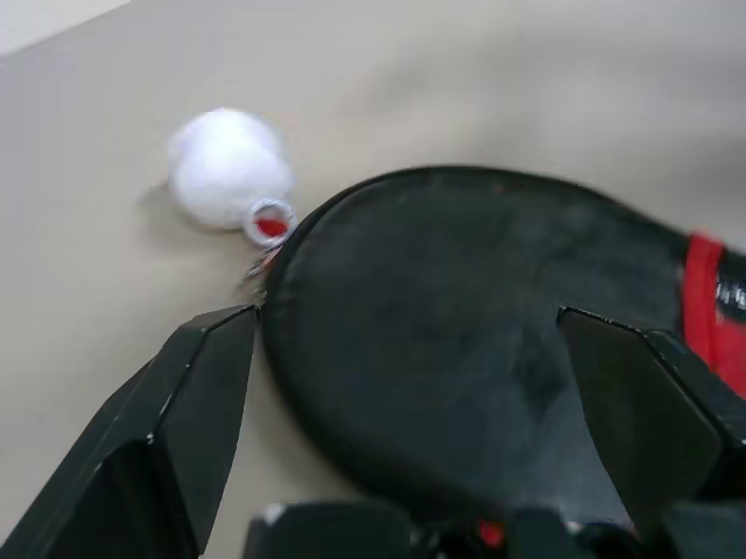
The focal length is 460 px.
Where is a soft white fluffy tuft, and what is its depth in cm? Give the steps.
Position in the image: (226, 162)
Opposite edges: (174, 198), (277, 137)
Span in the image = sqrt((277 - 174)^2 + (198 - 137)^2) = 120 px
True span: about 5.6 cm
Distance = focal length * true span / span in the image = 460 * 5.6 / 120 = 21.5 cm
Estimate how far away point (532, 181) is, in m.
0.224
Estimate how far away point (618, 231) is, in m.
0.209
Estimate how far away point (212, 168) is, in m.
0.198
